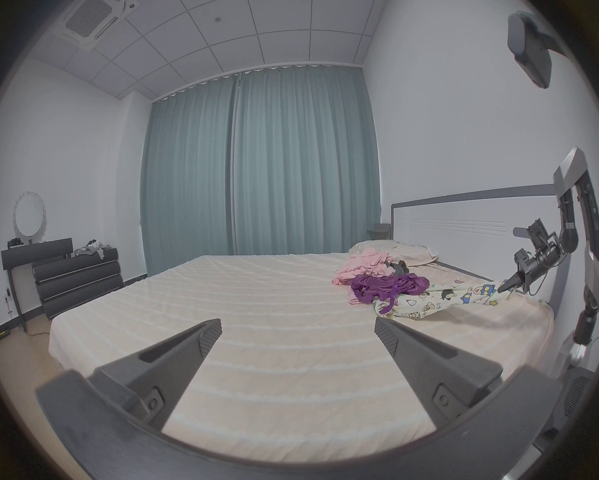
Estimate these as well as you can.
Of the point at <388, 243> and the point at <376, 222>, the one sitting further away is the point at <376, 222>.
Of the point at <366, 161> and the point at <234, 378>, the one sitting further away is the point at <366, 161>.
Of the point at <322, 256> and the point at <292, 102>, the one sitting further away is the point at <292, 102>.
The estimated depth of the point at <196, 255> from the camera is 1.83 m.
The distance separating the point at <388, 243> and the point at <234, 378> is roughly 1.45 m.
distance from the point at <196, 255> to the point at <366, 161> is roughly 2.37 m
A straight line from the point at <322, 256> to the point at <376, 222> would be 0.94 m long.
